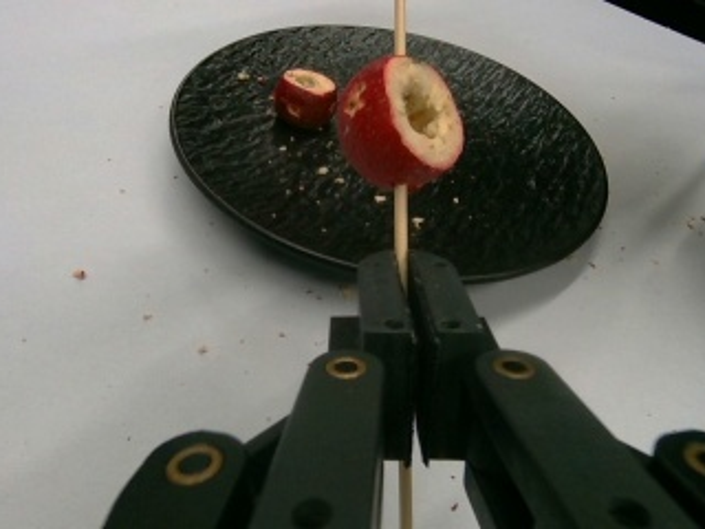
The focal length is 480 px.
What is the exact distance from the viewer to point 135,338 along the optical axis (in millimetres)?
160

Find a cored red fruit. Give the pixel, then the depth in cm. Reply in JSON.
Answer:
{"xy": [399, 122], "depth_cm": 9.0}

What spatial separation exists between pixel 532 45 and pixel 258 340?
345 millimetres

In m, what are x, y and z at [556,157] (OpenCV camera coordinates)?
(0.104, -0.054, 0.243)

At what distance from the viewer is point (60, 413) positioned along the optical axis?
140 mm

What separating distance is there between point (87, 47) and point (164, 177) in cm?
13.3

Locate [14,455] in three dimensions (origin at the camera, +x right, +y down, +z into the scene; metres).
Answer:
(-0.093, 0.053, 0.131)

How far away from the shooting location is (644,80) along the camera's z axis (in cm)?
36.9

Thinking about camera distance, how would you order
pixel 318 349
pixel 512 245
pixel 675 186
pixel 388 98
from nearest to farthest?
pixel 388 98, pixel 318 349, pixel 512 245, pixel 675 186

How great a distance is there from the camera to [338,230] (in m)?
0.186

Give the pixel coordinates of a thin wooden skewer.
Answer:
(399, 236)

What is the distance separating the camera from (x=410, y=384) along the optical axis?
80 mm

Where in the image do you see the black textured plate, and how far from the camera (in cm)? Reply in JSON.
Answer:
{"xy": [525, 188], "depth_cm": 22.8}

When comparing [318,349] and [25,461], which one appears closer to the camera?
[25,461]

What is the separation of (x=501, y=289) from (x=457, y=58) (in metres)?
0.170

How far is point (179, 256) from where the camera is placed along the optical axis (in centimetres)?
18.6

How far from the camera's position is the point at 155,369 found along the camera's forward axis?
0.153 m

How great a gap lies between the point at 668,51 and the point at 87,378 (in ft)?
1.645

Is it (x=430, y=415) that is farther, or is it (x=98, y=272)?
(x=98, y=272)

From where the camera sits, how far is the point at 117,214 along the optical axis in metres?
0.196
